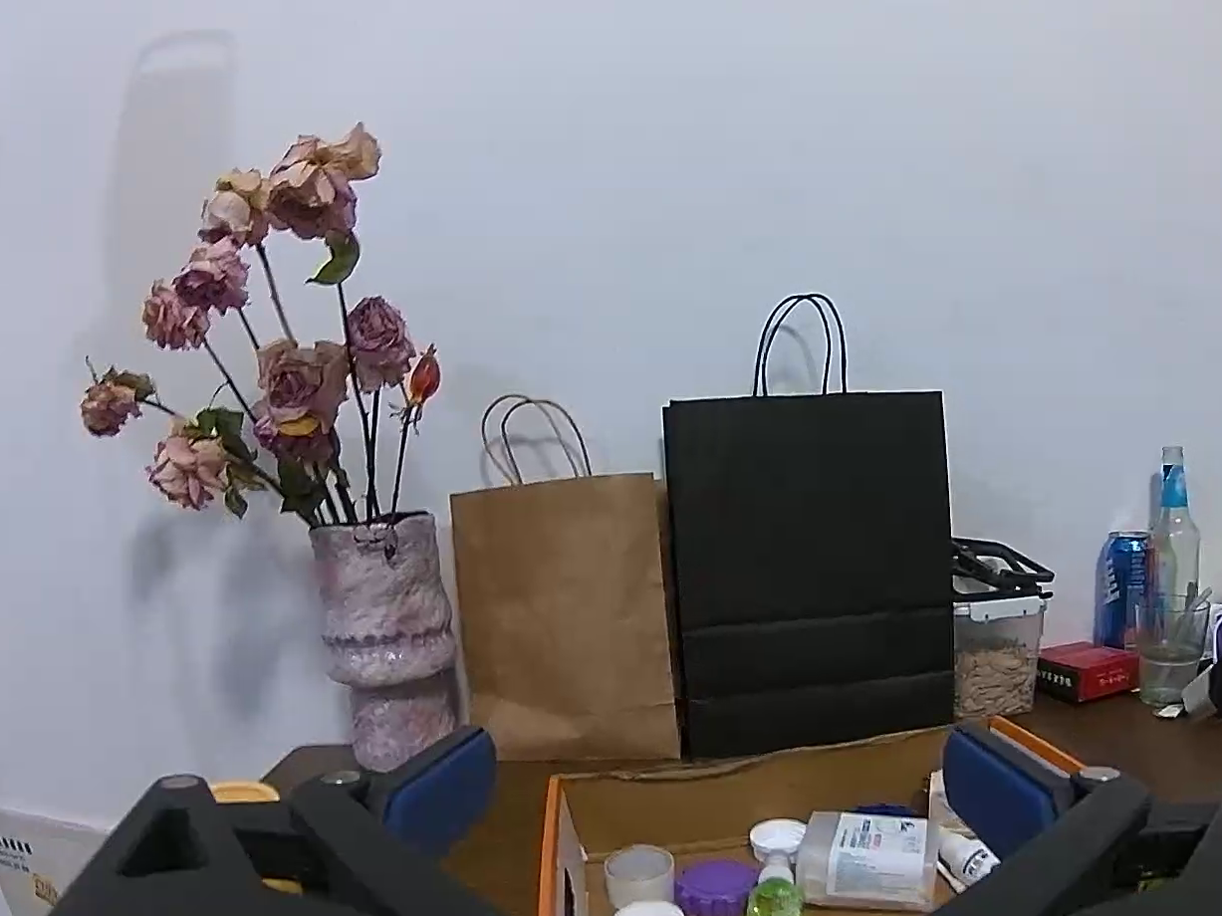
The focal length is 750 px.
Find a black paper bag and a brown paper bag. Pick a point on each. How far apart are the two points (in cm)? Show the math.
Black paper bag: at (812, 573), depth ≈ 65.8 cm
Brown paper bag: at (566, 612), depth ≈ 68.4 cm
Difference in the image plane ≈ 22.9 cm
Depth difference = 68.4 − 65.8 = 2.6 cm
Total distance = √(difference in the image plane² + depth difference²) = √(22.9² + 2.6²) = 23.0 cm
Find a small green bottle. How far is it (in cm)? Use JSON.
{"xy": [773, 901], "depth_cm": 38.3}
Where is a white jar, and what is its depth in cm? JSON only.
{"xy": [639, 875], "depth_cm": 42.9}
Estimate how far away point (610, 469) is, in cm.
73.6
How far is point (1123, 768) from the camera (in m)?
0.549
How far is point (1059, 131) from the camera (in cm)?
73.7
